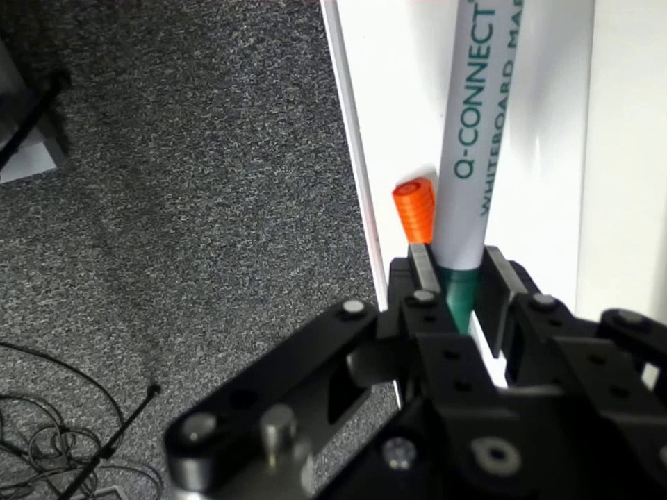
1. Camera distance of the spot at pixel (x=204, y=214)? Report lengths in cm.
Roughly 91.4 centimetres from the viewpoint.
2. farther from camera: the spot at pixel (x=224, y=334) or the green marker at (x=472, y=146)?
The spot at pixel (x=224, y=334) is deeper.
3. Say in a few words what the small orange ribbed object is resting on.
On the white surface
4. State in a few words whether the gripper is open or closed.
Closed around an object
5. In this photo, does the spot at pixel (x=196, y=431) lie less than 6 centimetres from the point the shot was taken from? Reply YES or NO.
NO.
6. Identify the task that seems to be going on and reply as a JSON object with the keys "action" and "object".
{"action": "grasping", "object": "whiteboard marker"}
